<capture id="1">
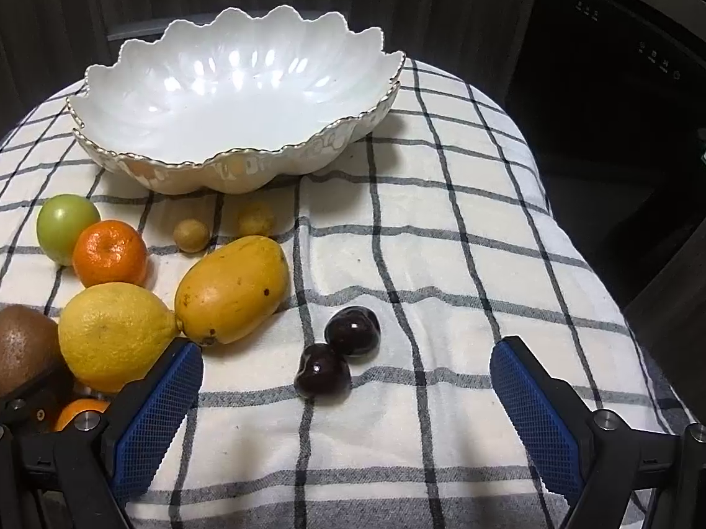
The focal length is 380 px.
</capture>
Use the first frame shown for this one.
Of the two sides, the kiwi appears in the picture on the left.
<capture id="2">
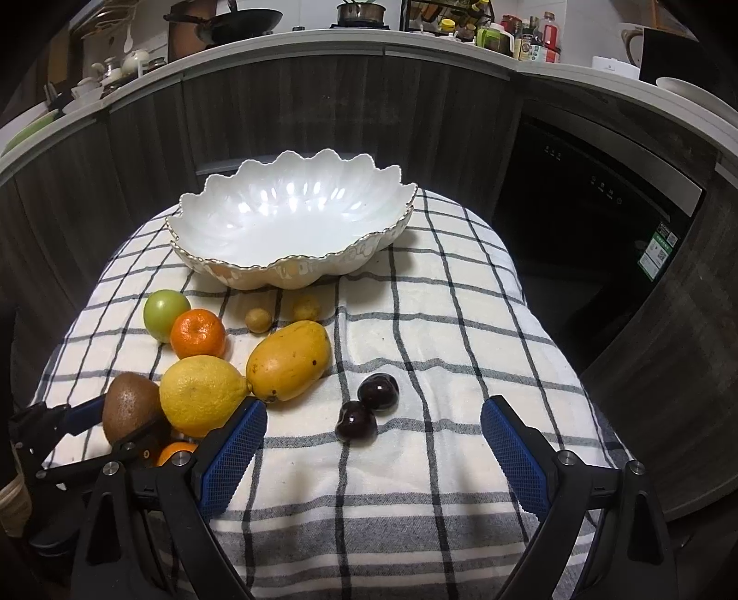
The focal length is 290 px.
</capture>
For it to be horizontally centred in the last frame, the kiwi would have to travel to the right.
